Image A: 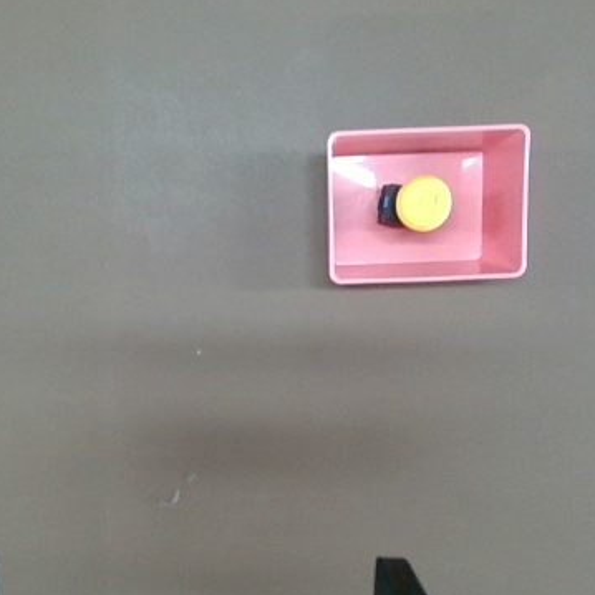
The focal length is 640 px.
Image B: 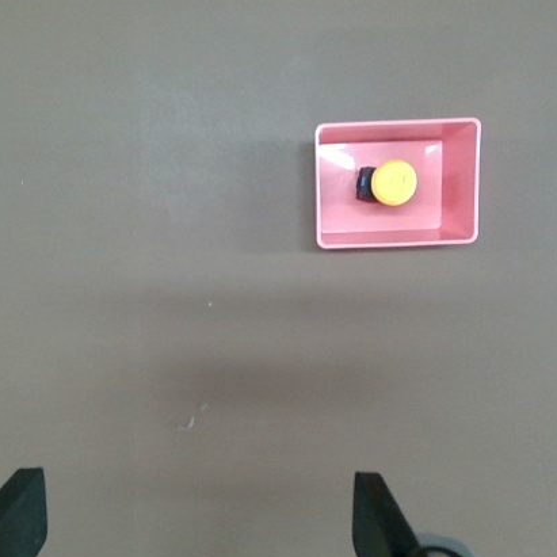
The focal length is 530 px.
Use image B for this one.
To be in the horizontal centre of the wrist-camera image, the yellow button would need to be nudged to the left.
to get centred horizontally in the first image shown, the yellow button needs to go left.
